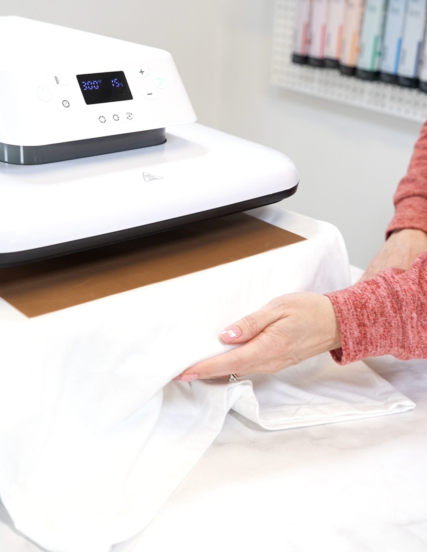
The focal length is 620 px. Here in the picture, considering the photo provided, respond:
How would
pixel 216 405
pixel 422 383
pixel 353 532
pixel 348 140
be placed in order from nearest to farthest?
1. pixel 353 532
2. pixel 216 405
3. pixel 422 383
4. pixel 348 140

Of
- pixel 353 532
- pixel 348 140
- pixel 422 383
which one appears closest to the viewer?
pixel 353 532

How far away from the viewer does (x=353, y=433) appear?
0.73m

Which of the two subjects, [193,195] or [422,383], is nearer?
[193,195]

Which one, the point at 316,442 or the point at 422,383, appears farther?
the point at 422,383

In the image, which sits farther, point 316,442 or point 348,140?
point 348,140

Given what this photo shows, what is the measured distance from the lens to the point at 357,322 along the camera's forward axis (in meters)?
0.74

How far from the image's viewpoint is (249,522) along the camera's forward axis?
1.95 ft

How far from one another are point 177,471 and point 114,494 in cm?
8

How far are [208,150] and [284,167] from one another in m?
0.10

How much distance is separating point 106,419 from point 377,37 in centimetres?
151

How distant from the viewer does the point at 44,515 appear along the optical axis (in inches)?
22.6

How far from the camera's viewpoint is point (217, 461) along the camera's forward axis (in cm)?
67

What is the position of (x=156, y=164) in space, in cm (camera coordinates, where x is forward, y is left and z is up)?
(74, 7, 13)

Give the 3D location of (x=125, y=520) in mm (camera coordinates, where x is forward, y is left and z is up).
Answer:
(581, 83, -230)

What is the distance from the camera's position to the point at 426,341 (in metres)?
0.75

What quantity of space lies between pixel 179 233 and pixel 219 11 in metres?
1.81

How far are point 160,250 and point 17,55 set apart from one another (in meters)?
0.28

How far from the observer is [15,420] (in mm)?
556

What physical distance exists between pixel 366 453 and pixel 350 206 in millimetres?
1527

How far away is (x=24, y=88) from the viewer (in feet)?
2.22

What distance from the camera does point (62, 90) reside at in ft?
2.31

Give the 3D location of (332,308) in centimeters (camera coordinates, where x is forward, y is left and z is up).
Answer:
(74, -14, -4)
